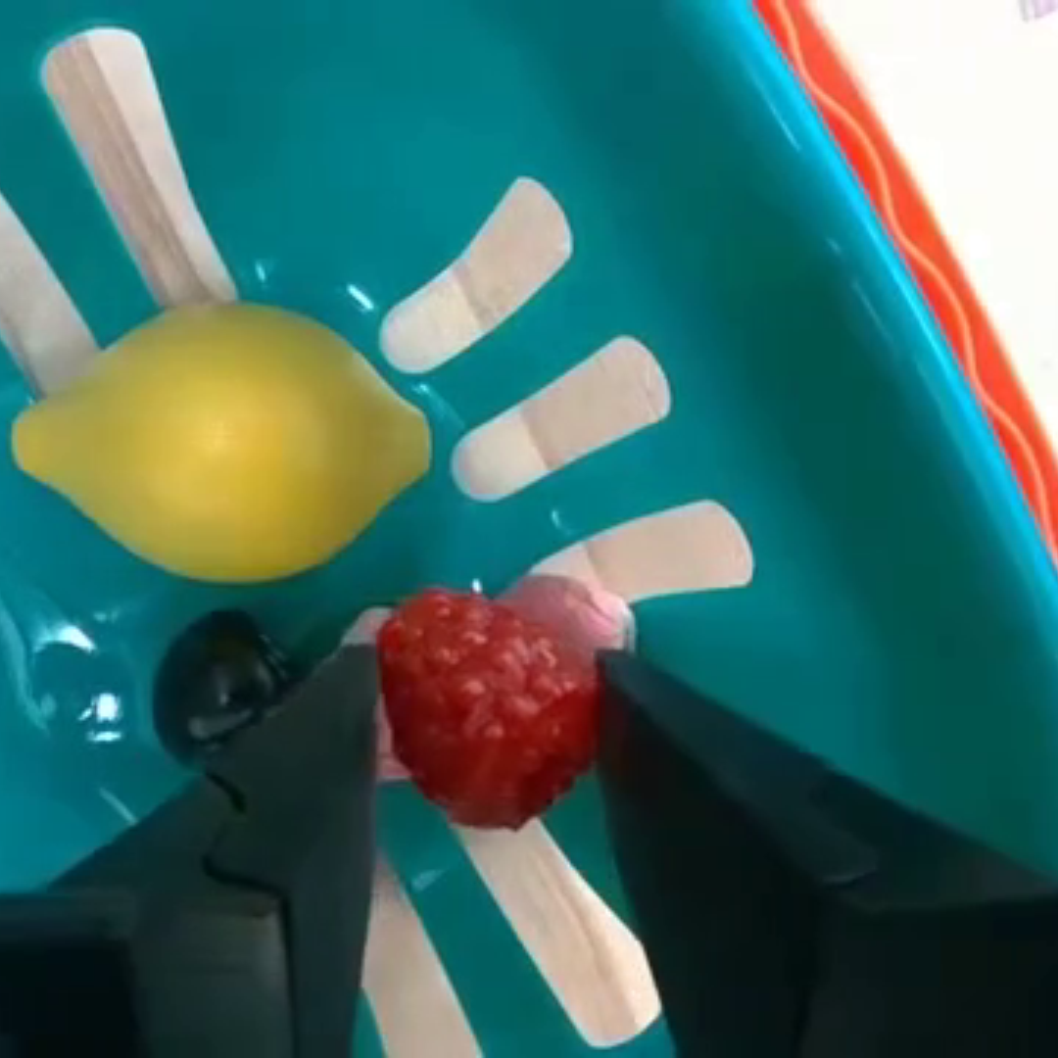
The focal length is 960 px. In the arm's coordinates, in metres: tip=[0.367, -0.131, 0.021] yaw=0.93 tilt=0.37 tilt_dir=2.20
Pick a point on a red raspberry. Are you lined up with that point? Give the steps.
Red raspberry: pixel (489, 724)
Where the gripper would land: (513, 691)
Offset right in the image ~ -0.004 m
Offset up in the image ~ -0.002 m
Image right, in the arm's axes = (cos(yaw), sin(yaw)) = (cos(0.93), sin(0.93)) = (0.598, 0.802)
Image up, in the arm's axes = (-sin(yaw), cos(yaw)) = (-0.802, 0.598)
Move = offset right * image right + offset up * image up = -0.004 * (0.598, 0.802) + (-0.002) * (-0.802, 0.598) = (-0.001, -0.004) m
Target = tip + move = (0.367, -0.131) + (-0.001, -0.004) = (0.366, -0.135) m
Distance to move = sqrt((-0.001)**2 + (-0.004)**2) = 0.004 m
Lined up (within 0.02 m)? 0.004 < 0.02, so yes
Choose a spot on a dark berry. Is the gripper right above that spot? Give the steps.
Dark berry: pixel (221, 677)
Where the gripper would land: (513, 691)
Offset right in the image ~ -0.037 m
Offset up in the image ~ -0.007 m
Image right, in the arm's axes = (cos(yaw), sin(yaw)) = (cos(0.93), sin(0.93)) = (0.598, 0.802)
Image up, in the arm's axes = (-sin(yaw), cos(yaw)) = (-0.802, 0.598)
Move = offset right * image right + offset up * image up = -0.037 * (0.598, 0.802) + (-0.007) * (-0.802, 0.598) = (-0.017, -0.034) m
Target = tip + move = (0.367, -0.131) + (-0.017, -0.034) = (0.350, -0.165) m
Distance to move = sqrt((-0.017)**2 + (-0.034)**2) = 0.038 m
Lined up (within 0.02 m)? 0.038 >= 0.02, so no
